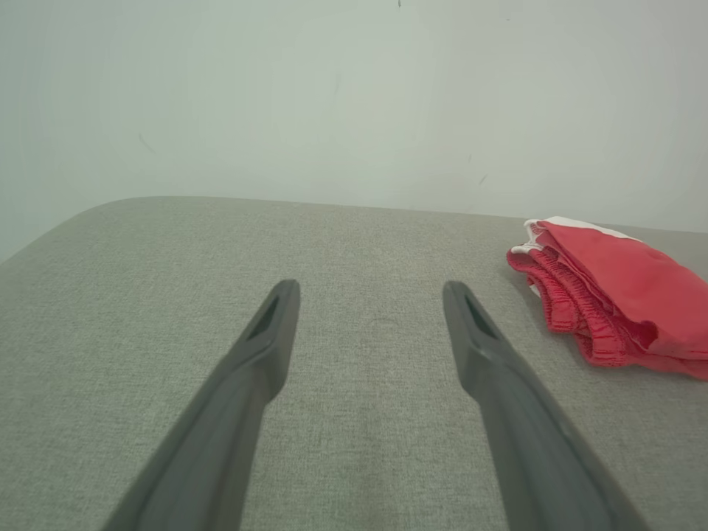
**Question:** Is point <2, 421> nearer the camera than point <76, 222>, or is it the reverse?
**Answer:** point <2, 421>

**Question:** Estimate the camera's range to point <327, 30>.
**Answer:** 0.537 m

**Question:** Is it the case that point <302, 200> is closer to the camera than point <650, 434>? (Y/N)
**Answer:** N

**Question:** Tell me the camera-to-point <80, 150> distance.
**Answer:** 0.606 m

